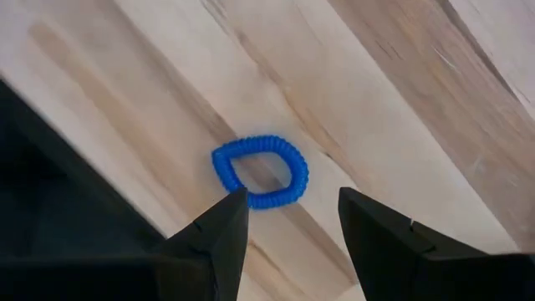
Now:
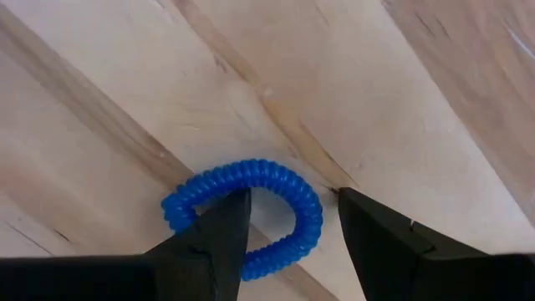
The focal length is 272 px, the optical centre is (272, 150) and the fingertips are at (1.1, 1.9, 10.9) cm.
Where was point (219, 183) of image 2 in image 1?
[248, 146]
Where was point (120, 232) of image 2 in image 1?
[184, 169]
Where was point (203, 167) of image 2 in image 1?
[244, 132]
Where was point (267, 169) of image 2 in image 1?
[278, 142]
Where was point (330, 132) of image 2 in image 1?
[326, 116]
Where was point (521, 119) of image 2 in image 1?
[454, 112]
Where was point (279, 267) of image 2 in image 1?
[282, 204]
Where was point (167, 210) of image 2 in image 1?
[214, 158]
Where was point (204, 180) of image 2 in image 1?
[239, 143]
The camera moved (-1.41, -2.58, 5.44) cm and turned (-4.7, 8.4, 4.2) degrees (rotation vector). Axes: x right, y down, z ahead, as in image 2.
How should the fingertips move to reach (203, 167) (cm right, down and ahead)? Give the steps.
In image 1: (244, 132)
Lens distortion: small
Without the rotation = (244, 132) rotated by (4.7, -8.4, -4.2) degrees = (200, 112)
Disparity in y = 112 - 167 = -55 px
Pixels from centre = 112 - 150 = -38 px
Depth = (focal length * move down - pixels from centre * move ahead) / disparity = (272 * (-2.58) - (-38) * 5.44) / (-55) = (-701.76 - (-206.72)) / (-55) = -495.04 / (-55) = 9.0 cm
Right of the camera = (x - centre x) * depth / focal length = (203 - 272) * 9.0 / 272 = -2.3 cm
Down from the camera = (y - centre y) * depth / focal length = (167 - 150) * 9.0 / 272 = 0.6 cm
From the fingertips = (right, down, depth) - fingertips = (-2.3, 0.6, 9.0) - (1.1, 1.9, 10.9) = (-3.4, -1.3, -1.9) cm
Would closing now pinch that exact spot? no
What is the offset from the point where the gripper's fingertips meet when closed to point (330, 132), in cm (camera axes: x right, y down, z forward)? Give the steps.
In image 1: (326, 116)
Lens distortion: small
Without the rotation = (326, 116) rotated by (4.7, -8.4, -4.2) degrees = (282, 91)
Disparity in x = 282 - 330 = -48 px
Pixels from centre = 282 - 272 = 10 px
Depth = (focal length * move right - pixels from centre * move ahead) / disparity = (272 * (-1.41) - 10 * 5.44) / (-48) = (-383.52 - 54.4) / (-48) = -437.92 / (-48) = 9.1 cm
Right of the camera = (x - centre x) * depth / focal length = (330 - 272) * 9.1 / 272 = 1.9 cm
Down from the camera = (y - centre y) * depth / focal length = (132 - 150) * 9.1 / 272 = -0.6 cm
From the fingertips = (right, down, depth) - fingertips = (1.9, -0.6, 9.1) - (1.1, 1.9, 10.9) = (0.8, -2.5, -1.8) cm
Would closing now pinch that exact spot? no
